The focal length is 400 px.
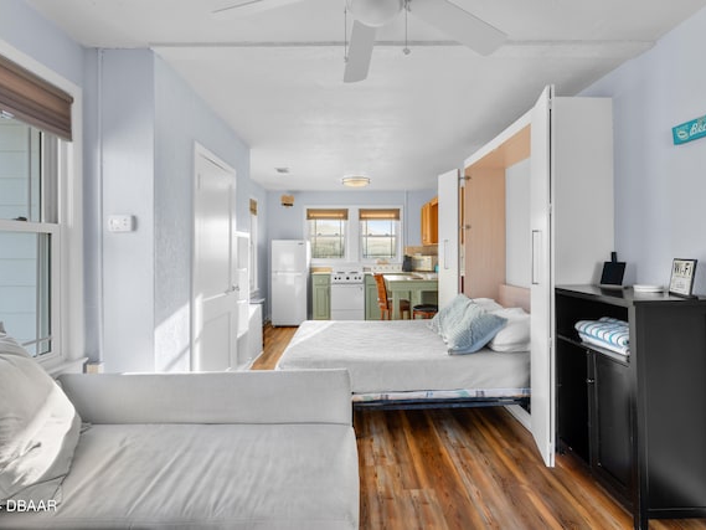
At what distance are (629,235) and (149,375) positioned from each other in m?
2.79

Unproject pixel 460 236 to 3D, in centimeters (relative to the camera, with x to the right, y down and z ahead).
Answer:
(110, -29, 413)

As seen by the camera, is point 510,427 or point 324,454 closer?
point 324,454

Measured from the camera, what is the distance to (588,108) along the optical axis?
2491mm

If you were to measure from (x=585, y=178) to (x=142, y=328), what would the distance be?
9.29ft

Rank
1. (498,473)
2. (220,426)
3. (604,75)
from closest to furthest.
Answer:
(220,426), (498,473), (604,75)

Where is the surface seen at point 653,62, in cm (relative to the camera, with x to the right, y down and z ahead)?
(170, -115, 229)

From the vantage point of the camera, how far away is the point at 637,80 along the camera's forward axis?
7.92 ft

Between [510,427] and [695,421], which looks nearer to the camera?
[695,421]

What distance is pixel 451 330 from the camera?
3153 mm

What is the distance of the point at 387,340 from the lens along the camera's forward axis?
3.36 metres

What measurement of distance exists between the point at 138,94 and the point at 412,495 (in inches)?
108

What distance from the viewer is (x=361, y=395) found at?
8.84 feet

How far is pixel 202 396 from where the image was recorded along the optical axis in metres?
1.93

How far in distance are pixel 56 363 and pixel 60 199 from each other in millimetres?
910

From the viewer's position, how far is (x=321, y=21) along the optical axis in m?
2.11

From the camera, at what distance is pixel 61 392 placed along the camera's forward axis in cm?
164

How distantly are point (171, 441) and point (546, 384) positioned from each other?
1997mm

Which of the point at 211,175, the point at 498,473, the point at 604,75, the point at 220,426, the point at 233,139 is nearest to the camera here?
the point at 220,426

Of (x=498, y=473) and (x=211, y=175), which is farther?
(x=211, y=175)

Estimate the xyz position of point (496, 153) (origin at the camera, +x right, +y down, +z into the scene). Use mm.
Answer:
(1258, -975, 3529)

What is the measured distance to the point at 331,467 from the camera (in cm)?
151

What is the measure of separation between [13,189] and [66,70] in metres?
0.75
